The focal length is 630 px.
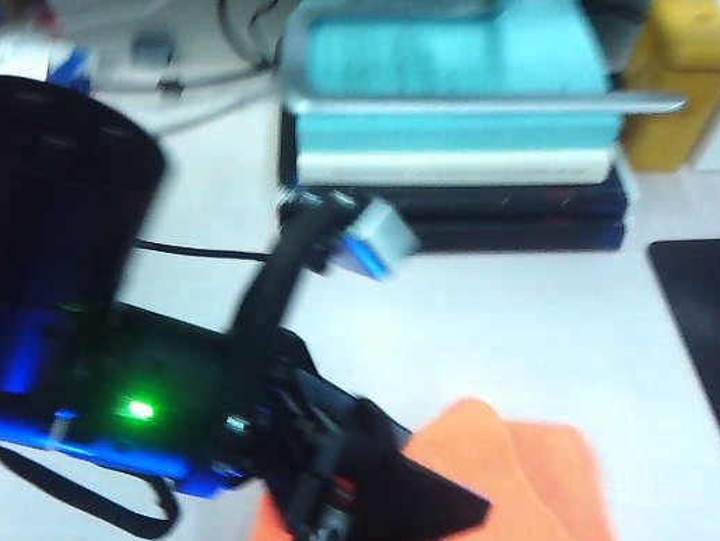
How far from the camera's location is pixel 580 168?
0.517 metres

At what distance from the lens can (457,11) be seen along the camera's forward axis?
0.577 metres

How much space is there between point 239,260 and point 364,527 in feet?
1.117

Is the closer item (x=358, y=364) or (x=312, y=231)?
(x=312, y=231)

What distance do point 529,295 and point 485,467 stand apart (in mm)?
170

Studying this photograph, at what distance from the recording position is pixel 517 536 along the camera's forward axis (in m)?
0.373

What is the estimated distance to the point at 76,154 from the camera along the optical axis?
0.179m

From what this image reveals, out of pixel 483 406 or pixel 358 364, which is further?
pixel 358 364

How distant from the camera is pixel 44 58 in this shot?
63.4 cm

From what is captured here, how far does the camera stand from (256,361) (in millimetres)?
224

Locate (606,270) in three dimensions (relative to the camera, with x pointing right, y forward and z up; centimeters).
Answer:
(20.7, 53.2, 0.0)

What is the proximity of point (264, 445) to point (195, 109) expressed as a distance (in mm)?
496

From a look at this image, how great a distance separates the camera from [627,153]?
596 millimetres

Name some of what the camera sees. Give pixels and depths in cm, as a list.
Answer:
- rag (536, 502): 38.9 cm

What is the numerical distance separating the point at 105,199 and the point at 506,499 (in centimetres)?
30.9

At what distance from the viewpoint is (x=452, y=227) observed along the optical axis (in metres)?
0.523

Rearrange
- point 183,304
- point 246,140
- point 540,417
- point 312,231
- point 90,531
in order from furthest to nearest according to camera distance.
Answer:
point 246,140 → point 183,304 → point 540,417 → point 90,531 → point 312,231

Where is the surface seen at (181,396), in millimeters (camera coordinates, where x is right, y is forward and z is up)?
(-60, 216, -43)
